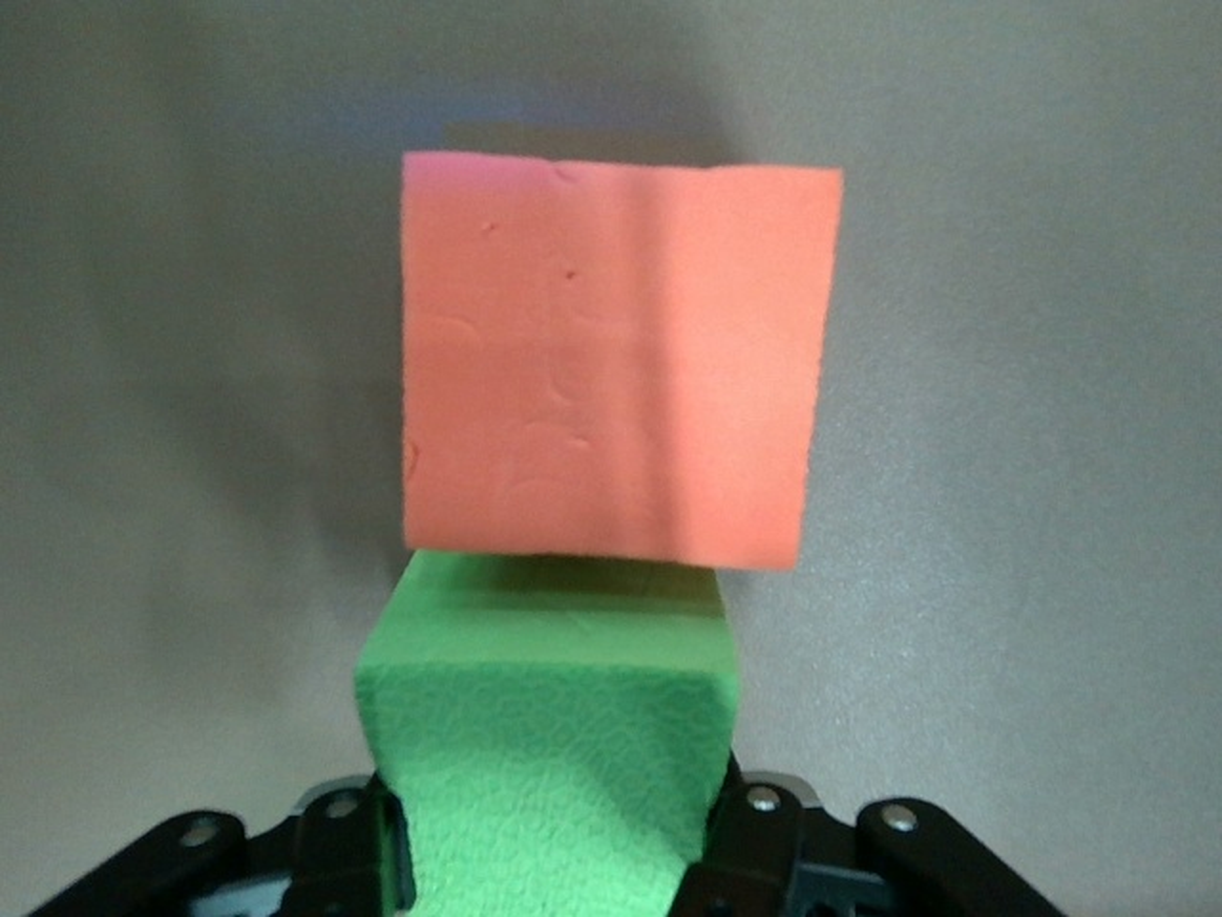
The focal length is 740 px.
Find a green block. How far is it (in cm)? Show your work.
Location: (548, 698)
Edges: (365, 734), (730, 734)
Size in the image = 730 - 365 = 365 px
Physical size ≈ 5.6 cm
Depth = focal length × physical size / size in the image = 740 × 5.6 / 365 = 11.4 cm
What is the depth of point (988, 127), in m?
0.15
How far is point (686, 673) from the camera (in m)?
0.11
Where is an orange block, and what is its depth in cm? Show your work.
Location: (613, 323)
Edges: (405, 350), (817, 369)
Size in the image = √((817 - 405)² + (369 - 350)²) = 412 px
Physical size ≈ 6.0 cm
Depth = focal length × physical size / size in the image = 740 × 6.0 / 412 = 10.8 cm
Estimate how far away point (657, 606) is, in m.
0.12
